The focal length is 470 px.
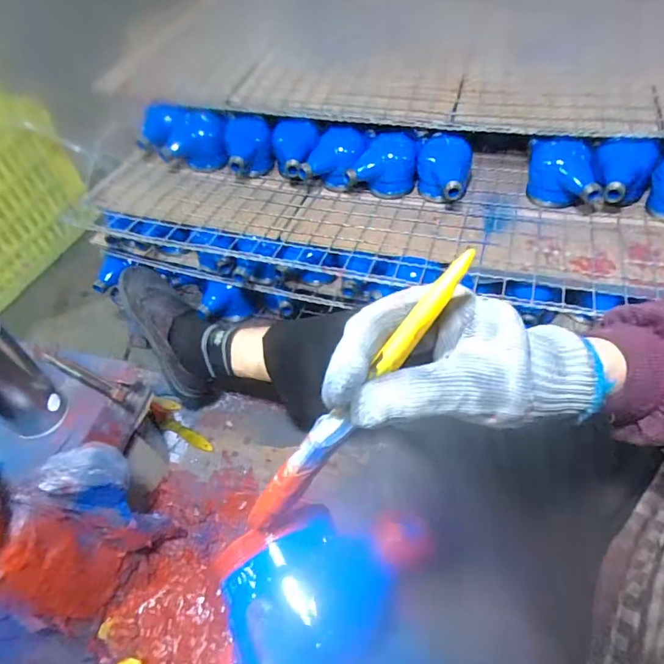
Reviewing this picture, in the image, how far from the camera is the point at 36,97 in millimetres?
1187

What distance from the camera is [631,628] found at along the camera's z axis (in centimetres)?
31.3

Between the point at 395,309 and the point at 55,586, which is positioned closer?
the point at 395,309

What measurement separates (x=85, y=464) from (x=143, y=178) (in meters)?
0.52

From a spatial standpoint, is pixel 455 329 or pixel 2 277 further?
pixel 2 277

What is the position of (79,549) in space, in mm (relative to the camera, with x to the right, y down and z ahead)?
(-290, 250, 542)

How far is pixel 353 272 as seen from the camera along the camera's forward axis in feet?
2.10

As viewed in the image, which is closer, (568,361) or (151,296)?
(568,361)

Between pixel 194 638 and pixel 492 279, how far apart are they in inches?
24.09

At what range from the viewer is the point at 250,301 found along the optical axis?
816 mm

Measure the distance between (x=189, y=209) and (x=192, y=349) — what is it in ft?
0.73

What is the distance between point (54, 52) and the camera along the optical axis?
105.6 cm

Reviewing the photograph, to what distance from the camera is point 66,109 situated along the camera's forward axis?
4.016ft

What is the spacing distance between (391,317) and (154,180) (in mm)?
723

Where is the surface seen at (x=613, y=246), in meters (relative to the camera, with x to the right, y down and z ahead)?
(0.377, -0.114, 0.631)

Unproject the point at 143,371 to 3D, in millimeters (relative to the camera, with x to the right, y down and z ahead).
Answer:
(-367, 77, 917)

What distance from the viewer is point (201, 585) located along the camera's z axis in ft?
2.13

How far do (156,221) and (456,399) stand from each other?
64.5 cm

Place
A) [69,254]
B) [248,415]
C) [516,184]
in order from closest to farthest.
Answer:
[516,184]
[248,415]
[69,254]

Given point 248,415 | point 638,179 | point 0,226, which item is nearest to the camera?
point 638,179

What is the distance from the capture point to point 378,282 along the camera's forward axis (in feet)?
2.08

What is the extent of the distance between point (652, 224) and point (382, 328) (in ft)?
2.03

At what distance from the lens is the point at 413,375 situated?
221 millimetres
